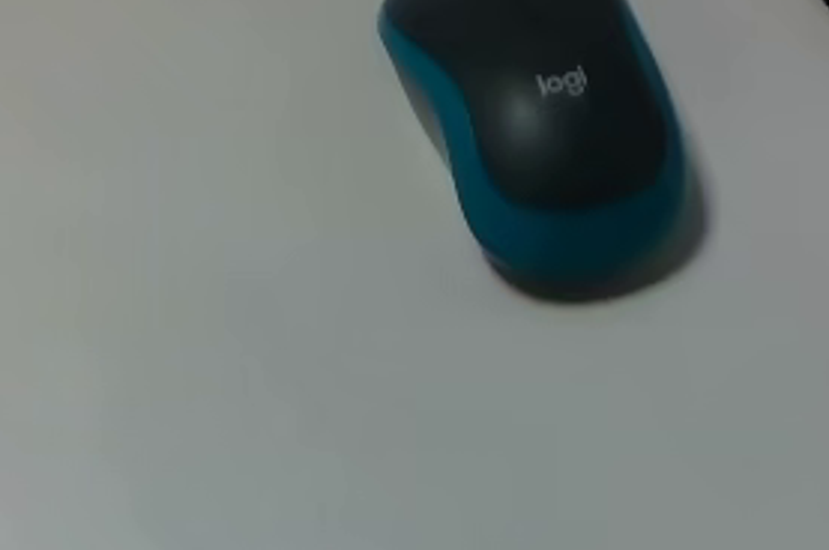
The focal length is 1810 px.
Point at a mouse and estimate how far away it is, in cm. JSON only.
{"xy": [513, 37], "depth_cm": 41.9}
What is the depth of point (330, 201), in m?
0.443
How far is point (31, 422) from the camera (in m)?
0.417
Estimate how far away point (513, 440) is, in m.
0.414
